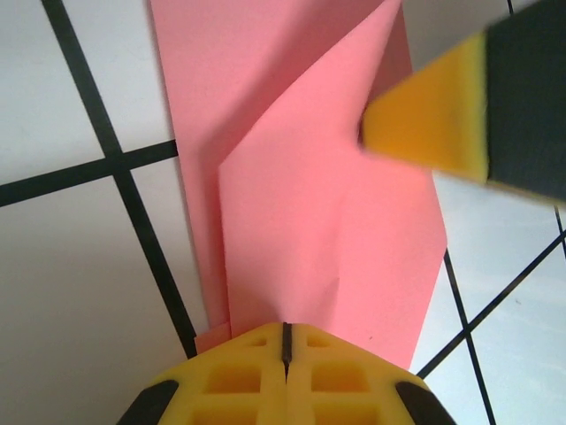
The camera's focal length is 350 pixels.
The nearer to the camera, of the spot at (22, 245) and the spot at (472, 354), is the spot at (22, 245).
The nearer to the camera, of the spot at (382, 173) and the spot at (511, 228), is the spot at (382, 173).
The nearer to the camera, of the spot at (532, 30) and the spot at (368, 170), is the spot at (532, 30).
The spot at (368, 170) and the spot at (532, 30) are 2.1 in apart.
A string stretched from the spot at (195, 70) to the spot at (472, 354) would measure 5.8 in.
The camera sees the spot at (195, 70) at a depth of 3.4 in.
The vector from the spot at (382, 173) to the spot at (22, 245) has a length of 4.0 in.
